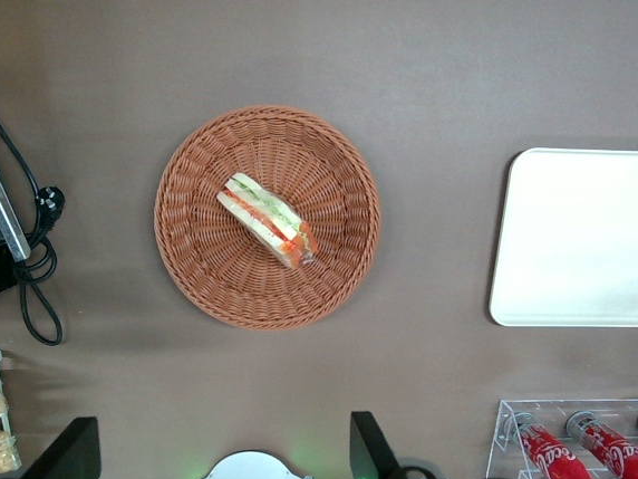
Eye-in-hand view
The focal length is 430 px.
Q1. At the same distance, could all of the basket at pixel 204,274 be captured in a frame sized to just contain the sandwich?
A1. no

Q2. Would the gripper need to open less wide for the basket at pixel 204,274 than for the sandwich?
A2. no

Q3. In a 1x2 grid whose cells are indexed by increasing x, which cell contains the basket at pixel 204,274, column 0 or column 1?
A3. column 0

